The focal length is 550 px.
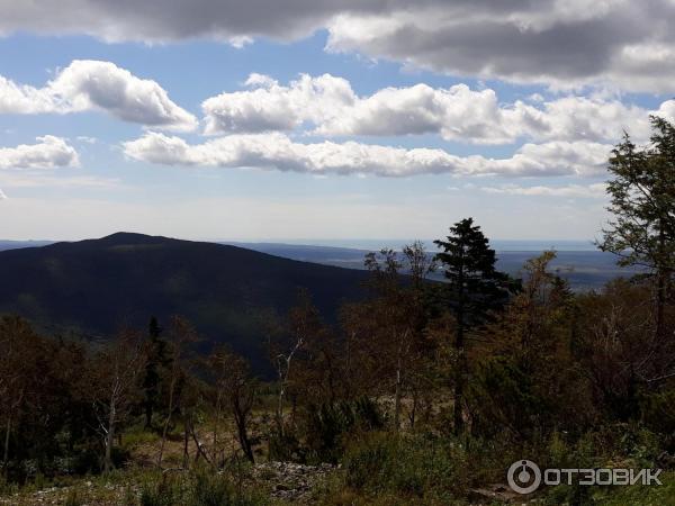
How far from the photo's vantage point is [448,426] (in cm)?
2448

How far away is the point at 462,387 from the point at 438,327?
8.96m

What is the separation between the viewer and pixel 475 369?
20953 mm

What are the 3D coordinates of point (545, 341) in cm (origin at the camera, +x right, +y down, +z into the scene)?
(725, 309, 1919)

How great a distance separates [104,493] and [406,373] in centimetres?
1768

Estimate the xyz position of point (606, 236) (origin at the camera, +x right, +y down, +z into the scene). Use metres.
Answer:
(12.51, -0.76, 25.48)

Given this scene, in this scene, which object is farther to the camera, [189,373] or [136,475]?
[189,373]

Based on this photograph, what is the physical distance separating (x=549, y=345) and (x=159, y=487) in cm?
1346

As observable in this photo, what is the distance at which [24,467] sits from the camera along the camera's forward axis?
35.5m

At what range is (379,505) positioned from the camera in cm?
1214

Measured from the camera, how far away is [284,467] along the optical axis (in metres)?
17.6

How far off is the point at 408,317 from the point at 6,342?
2739 centimetres

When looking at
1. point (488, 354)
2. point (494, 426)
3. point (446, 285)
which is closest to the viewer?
point (494, 426)

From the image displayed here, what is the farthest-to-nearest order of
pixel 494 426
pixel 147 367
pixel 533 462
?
1. pixel 147 367
2. pixel 494 426
3. pixel 533 462

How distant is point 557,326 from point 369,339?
14.2 m

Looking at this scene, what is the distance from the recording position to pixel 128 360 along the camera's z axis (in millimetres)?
38875

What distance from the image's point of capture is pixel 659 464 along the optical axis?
13.8m

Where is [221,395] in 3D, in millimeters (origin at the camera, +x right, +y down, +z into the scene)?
(-7125, 8709, 33594)

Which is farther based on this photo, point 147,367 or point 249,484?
point 147,367

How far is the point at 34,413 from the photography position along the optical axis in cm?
3797

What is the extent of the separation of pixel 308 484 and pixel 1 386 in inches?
1142

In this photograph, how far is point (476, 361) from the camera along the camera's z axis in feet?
71.1
